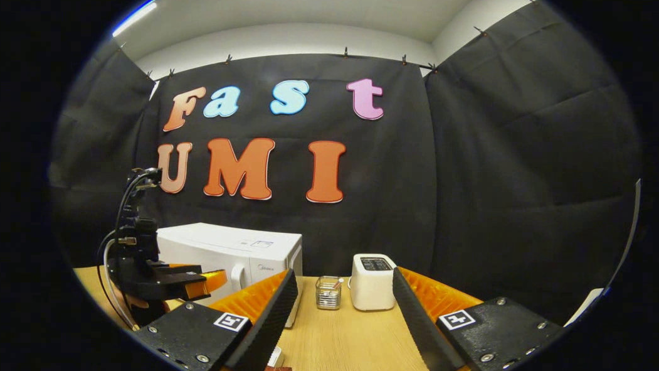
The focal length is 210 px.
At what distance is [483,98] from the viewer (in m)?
0.61

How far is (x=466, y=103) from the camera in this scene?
0.71m

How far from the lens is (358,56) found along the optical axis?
37.29 inches

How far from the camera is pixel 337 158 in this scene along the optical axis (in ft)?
2.83

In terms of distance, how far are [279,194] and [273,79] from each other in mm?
688

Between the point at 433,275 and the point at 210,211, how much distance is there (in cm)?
111.2

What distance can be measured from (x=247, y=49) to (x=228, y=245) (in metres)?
1.74

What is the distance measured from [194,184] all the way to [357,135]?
33.20 inches

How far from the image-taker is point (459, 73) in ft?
2.41

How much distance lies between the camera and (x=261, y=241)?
19.50 inches

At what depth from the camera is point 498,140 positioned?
550 mm

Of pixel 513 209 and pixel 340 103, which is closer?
pixel 513 209

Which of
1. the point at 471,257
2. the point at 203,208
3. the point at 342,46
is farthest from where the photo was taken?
the point at 342,46

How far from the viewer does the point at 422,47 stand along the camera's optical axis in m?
1.67

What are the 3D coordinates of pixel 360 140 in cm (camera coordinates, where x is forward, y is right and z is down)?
(88.3, 13.9, -23.4)

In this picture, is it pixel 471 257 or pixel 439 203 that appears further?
pixel 439 203

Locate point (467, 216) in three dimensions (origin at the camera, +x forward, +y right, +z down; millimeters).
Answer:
(667, 562, 150)

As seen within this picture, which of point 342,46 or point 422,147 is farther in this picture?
point 342,46

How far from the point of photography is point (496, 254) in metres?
0.49

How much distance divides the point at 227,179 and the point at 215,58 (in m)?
1.33

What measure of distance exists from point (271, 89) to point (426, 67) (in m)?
1.00

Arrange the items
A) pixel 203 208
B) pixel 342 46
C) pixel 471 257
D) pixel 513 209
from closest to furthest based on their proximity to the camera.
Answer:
pixel 513 209 < pixel 471 257 < pixel 203 208 < pixel 342 46

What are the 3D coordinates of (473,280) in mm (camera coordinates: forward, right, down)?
(547, 558, 433)
